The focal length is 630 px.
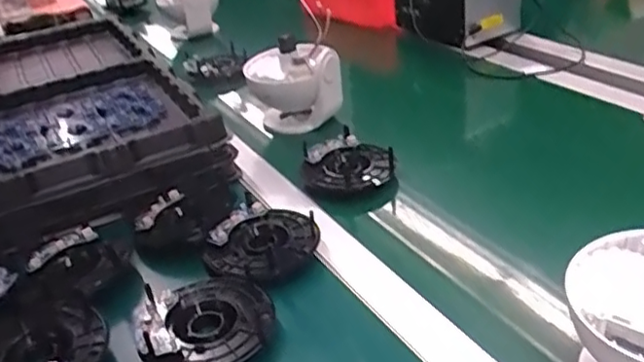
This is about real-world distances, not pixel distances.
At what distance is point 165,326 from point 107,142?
28.5 cm

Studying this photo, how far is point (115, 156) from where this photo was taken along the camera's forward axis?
64.2 cm

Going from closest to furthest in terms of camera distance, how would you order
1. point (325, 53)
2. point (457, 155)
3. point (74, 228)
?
point (74, 228)
point (325, 53)
point (457, 155)

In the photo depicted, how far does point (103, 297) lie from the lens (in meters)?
0.524

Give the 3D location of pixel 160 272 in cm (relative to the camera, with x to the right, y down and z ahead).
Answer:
(-14.2, 8.1, 55.7)

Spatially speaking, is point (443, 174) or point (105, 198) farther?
point (443, 174)

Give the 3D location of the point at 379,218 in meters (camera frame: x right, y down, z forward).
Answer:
(0.058, 0.038, 0.640)

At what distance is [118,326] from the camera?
1.745ft

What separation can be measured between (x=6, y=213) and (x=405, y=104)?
0.797 m

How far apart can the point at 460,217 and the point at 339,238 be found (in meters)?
0.676

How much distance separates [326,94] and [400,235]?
0.260m

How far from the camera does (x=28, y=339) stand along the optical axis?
47.5cm

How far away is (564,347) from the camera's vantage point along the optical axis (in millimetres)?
451

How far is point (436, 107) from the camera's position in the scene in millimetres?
1151

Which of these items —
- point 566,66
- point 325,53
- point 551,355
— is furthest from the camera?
point 566,66

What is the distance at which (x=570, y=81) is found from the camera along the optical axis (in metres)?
0.944

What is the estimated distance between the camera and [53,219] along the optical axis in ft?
2.009

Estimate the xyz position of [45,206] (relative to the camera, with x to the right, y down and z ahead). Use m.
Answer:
(-0.269, 0.025, 0.615)

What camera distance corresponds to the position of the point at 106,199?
630mm

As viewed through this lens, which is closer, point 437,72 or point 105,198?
point 105,198

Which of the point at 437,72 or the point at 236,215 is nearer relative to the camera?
the point at 236,215

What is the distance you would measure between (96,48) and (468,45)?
2.203ft

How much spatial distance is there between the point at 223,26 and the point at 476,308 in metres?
1.002
